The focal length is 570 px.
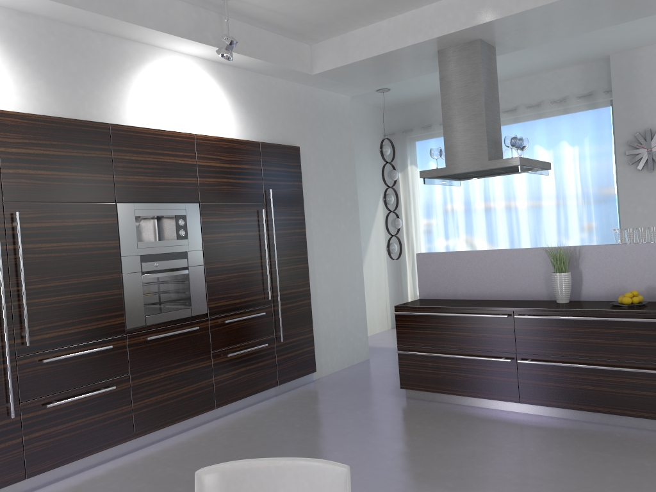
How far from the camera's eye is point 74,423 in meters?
3.95

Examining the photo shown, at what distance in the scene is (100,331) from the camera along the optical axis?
4.13 meters

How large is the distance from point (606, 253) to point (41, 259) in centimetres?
420

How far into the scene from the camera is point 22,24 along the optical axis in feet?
12.7

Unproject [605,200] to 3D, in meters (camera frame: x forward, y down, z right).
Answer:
(7.16, -0.57, 3.49)

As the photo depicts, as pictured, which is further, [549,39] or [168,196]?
[549,39]

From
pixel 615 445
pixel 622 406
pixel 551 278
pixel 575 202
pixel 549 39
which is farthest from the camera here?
pixel 575 202

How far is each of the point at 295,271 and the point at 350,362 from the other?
1478mm

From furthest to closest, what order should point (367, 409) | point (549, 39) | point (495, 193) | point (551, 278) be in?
point (495, 193) > point (549, 39) > point (367, 409) > point (551, 278)

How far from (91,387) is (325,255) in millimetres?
2988

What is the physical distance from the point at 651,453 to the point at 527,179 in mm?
4720

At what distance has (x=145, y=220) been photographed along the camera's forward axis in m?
4.78

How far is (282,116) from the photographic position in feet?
19.4

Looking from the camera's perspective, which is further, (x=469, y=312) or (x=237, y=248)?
(x=237, y=248)

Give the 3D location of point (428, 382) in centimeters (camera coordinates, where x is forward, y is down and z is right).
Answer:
(501, 120, 89)

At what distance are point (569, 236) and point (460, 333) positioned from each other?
3519 millimetres

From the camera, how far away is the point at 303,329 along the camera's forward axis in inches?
233

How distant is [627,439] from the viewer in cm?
387

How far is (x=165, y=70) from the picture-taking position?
4774mm

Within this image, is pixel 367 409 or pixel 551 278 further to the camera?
pixel 367 409

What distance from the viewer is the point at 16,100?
3803 mm

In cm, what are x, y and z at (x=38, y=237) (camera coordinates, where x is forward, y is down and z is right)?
(382, -6, -194)

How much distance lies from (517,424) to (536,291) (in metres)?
1.16
